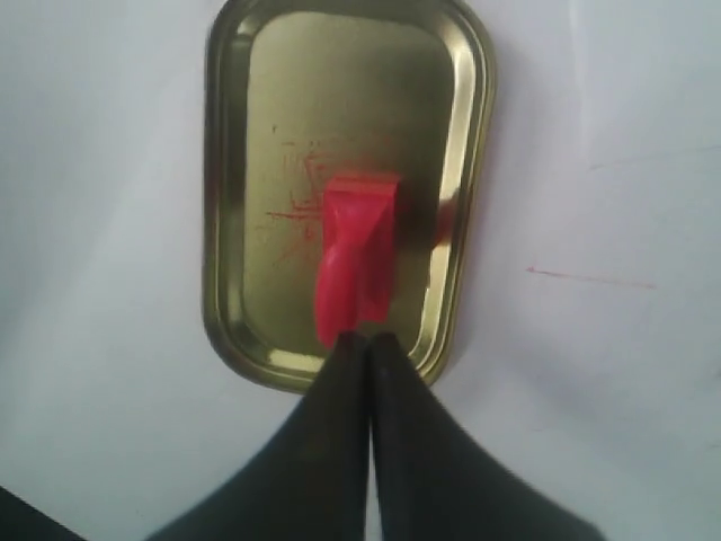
Question: What depth would a depth sensor at the camera report for the gold lid located at [242, 169] (mm)? No need to be exact. Reply in plain English.
Answer: Approximately 188 millimetres.

Question: How far back from the lens is the red stamp located at [358, 254] (mm)? No need to be exact. Reply in plain English.
Answer: About 144 millimetres.

Question: Compared with the spot at [64, 386], is the spot at [423, 426] closer to the camera?
Answer: yes

Question: the depth at the spot at [266, 354] (mm)? No need to be exact. Reply in plain English.
Answer: Maybe 203 millimetres.

Question: Could you estimate how far the spot at [211, 36] is from the camera (mm)? No need to be exact. Reply in plain English.
Answer: Looks like 178 millimetres.

Question: Checking: how far is the spot at [691, 267] from my camera right now (mm)? No need to be exact. Reply in plain English.
Answer: The camera is 174 millimetres from the spot at [691, 267].

Question: How far away does the spot at [313, 87] sit from the point where this was shot (mm)? No need to be exact. Reply in plain English.
Answer: 178 millimetres from the camera.

Question: What is the true 3D distance from the red stamp located at [358, 254] to the gold lid located at [242, 169] (mm)? No need to be exact. Reply in plain English.
Answer: ~66 millimetres

